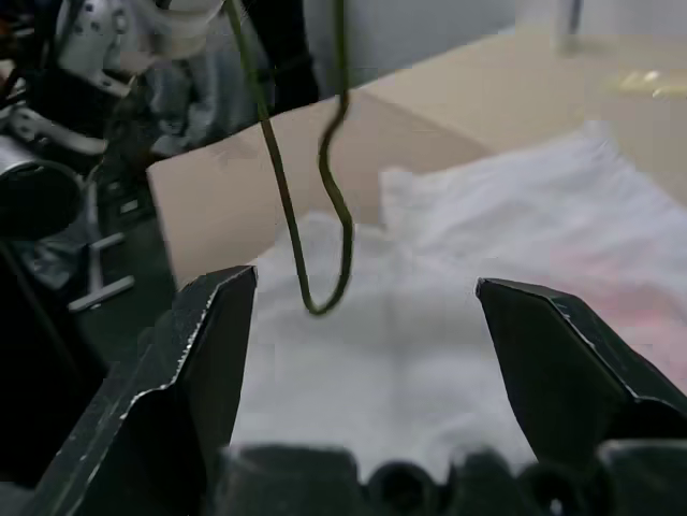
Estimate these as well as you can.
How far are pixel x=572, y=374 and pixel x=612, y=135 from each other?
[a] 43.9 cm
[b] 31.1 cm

[a]

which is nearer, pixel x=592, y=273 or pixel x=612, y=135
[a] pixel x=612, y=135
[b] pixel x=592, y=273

[b]

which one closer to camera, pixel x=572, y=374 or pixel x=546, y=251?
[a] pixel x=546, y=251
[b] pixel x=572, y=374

[b]

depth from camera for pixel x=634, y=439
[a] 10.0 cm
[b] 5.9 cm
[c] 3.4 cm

[b]

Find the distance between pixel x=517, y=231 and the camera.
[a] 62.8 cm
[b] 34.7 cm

[b]

